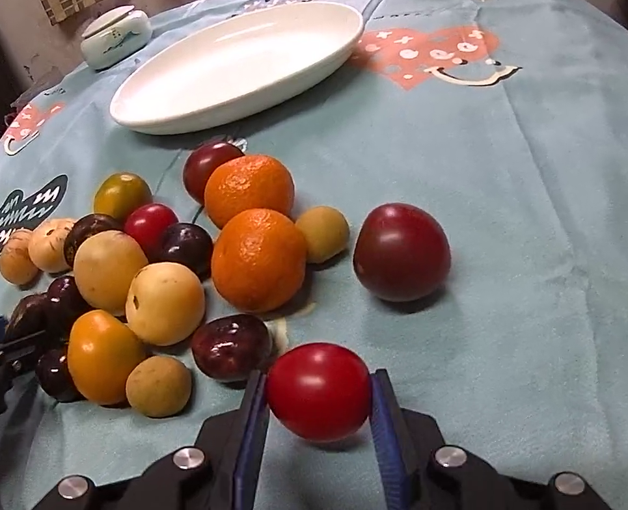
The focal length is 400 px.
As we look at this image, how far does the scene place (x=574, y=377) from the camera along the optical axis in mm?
120

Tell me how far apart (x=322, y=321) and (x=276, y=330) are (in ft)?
0.067

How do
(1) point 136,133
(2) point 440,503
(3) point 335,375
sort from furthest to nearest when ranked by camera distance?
1. (1) point 136,133
2. (3) point 335,375
3. (2) point 440,503

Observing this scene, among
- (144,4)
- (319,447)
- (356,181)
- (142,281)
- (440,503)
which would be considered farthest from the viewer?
(144,4)

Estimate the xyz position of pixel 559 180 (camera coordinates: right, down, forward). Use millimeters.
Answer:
(133, -43, 186)

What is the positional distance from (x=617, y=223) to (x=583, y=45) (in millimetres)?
229

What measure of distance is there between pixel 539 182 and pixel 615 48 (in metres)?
0.240

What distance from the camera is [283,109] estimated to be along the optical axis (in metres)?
0.299

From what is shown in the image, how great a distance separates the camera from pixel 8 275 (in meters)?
0.231

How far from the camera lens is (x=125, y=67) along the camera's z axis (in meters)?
0.533

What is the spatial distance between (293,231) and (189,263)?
6.0 cm

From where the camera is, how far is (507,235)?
17.3 cm

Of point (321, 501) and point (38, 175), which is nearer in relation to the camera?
point (321, 501)

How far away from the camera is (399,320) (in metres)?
0.161

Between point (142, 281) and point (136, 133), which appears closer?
point (142, 281)

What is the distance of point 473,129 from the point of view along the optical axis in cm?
23.2

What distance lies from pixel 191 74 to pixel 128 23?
31.6cm

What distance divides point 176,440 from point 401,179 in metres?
0.174

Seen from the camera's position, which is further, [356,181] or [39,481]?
[356,181]

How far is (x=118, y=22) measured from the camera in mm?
545

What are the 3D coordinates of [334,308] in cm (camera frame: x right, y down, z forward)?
(0.9, 2.3, 17.3)

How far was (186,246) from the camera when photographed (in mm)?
193

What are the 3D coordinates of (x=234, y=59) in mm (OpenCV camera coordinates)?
(-86, -214, 393)
